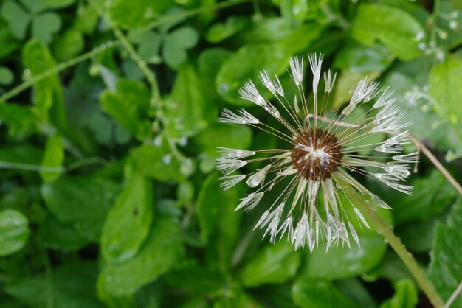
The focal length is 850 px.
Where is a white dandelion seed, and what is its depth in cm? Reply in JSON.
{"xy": [317, 157], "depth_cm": 15.5}
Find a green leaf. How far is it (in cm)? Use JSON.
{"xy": [261, 61], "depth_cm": 25.3}
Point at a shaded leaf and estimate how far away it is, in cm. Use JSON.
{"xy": [128, 219], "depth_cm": 26.5}
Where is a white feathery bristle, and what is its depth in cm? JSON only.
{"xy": [315, 69], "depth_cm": 16.8}
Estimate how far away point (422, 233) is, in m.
0.260
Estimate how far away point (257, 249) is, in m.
0.277
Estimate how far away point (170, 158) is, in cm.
25.9
